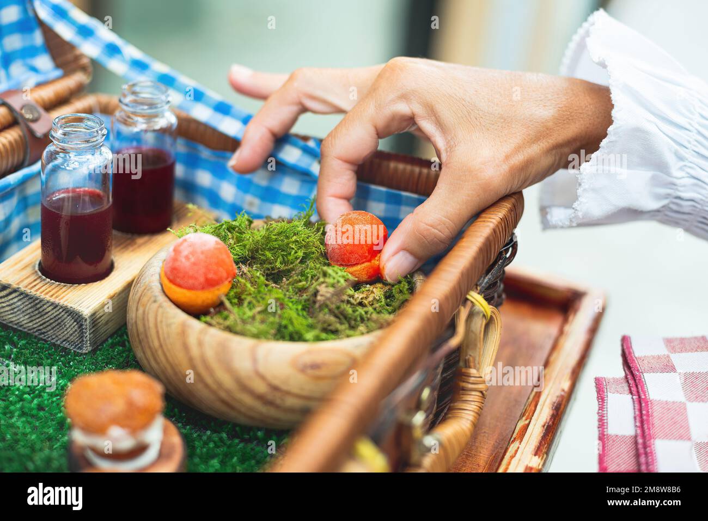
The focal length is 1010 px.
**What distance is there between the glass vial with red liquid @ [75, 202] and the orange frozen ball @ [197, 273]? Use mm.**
101mm

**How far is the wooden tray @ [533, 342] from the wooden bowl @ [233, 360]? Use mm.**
264mm

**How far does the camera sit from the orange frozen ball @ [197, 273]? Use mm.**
479mm

